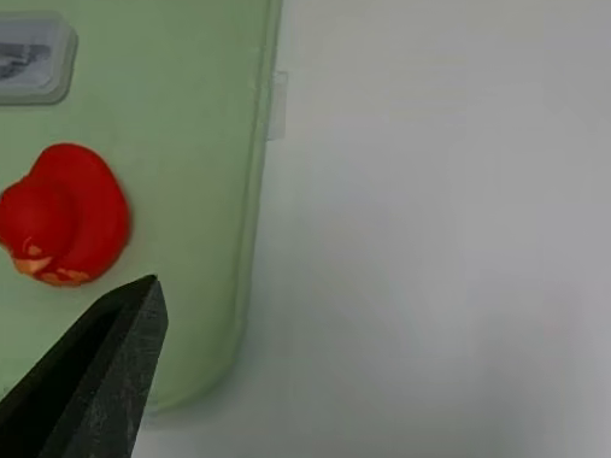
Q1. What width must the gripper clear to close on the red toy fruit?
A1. 4.7 centimeters

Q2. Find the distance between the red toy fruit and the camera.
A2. 25.8 centimeters

